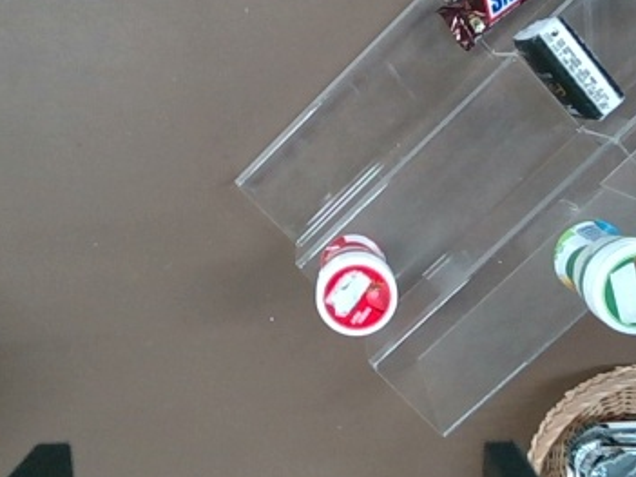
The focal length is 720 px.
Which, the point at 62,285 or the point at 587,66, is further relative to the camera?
the point at 62,285

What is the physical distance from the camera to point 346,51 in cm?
59.9

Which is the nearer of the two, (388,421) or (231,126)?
(231,126)

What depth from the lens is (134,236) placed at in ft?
2.096

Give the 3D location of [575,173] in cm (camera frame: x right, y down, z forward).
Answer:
(21.8, -5.5, 60.3)

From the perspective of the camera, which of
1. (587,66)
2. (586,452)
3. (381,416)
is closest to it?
(587,66)

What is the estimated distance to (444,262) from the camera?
0.626 m

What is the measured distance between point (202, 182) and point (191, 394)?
0.640 feet

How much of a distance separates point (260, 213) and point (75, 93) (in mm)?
188

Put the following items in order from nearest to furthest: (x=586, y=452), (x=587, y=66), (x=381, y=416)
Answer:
(x=587, y=66) → (x=586, y=452) → (x=381, y=416)

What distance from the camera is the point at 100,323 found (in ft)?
2.151

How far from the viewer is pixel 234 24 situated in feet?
1.959

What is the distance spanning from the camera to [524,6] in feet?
1.861

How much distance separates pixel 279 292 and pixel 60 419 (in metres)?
0.236

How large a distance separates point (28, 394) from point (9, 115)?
0.254m

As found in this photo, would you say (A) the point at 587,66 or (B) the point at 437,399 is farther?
(B) the point at 437,399

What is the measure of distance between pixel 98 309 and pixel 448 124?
1.149ft

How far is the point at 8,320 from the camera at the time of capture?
25.94 inches

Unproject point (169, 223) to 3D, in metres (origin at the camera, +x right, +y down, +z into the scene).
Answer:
(-0.131, -0.013, 0.636)

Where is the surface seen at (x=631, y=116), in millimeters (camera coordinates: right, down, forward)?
(254, -98, 576)

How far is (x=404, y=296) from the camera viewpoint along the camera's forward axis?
2.039 ft

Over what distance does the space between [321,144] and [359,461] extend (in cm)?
29.4

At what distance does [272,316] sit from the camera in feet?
2.128
